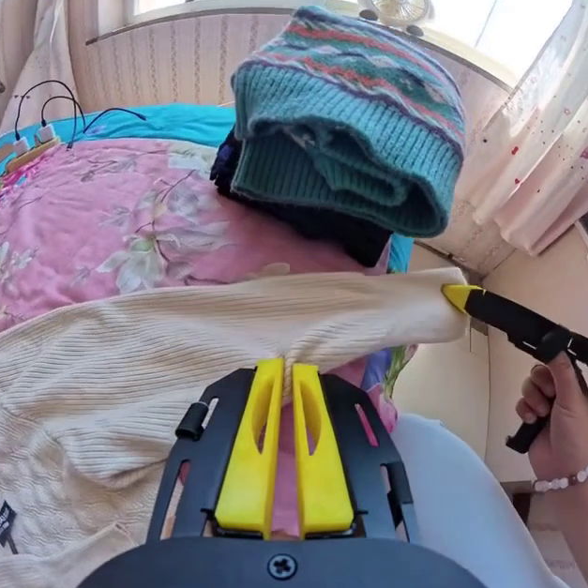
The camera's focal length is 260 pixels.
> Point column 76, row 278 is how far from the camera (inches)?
11.5 inches.
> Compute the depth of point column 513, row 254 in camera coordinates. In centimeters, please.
116.5 centimeters.
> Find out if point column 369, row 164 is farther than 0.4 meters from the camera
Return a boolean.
False
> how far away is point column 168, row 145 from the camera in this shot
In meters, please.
0.513 meters.
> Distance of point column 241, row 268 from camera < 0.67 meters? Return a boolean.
True
